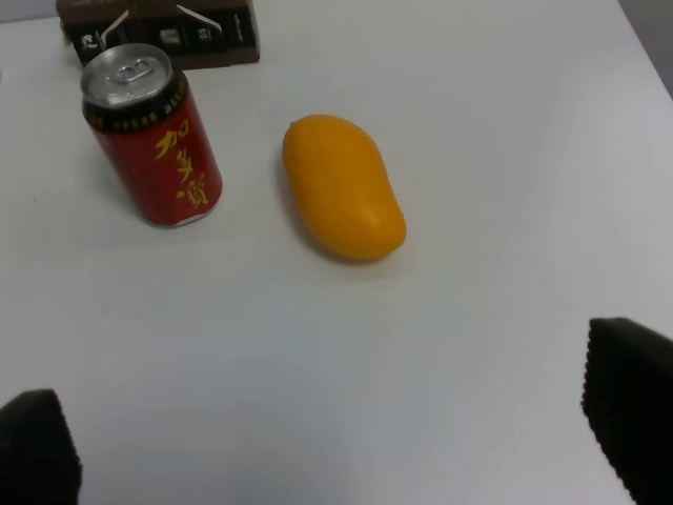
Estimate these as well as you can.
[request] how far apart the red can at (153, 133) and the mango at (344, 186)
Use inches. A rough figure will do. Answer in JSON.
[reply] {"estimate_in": 5}
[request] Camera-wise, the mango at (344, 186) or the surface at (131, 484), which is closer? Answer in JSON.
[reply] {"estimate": "surface at (131, 484)"}
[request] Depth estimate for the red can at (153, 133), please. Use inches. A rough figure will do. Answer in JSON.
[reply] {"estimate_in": 15}
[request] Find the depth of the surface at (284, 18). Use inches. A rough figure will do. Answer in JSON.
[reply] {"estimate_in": 24}
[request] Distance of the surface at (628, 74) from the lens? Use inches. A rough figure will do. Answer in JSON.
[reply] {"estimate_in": 21}
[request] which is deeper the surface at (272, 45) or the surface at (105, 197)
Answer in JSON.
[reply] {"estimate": "surface at (272, 45)"}
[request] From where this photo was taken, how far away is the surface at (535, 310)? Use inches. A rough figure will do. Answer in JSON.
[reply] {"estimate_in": 16}
